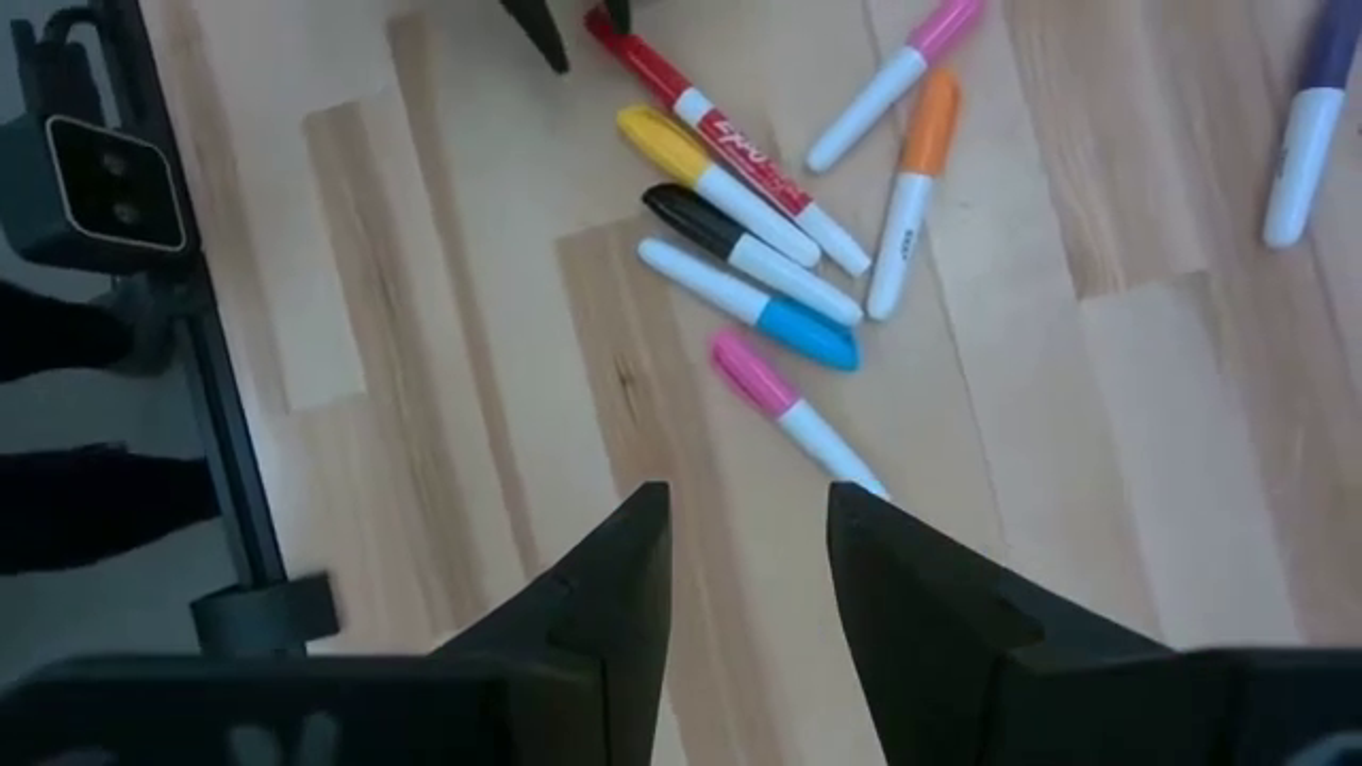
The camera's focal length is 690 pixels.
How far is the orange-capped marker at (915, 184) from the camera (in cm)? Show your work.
Actual span ≈ 8.8 cm
Opposite edges: (877, 317), (949, 70)
Apparent span = √((949 − 877)² + (317 − 70)²) = 257 px
Distance = focal length × actual span ÷ apparent span = 690 × 8.8 ÷ 257 = 23.6 cm
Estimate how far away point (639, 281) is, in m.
0.259
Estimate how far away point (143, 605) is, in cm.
104.1
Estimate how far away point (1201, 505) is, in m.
0.240
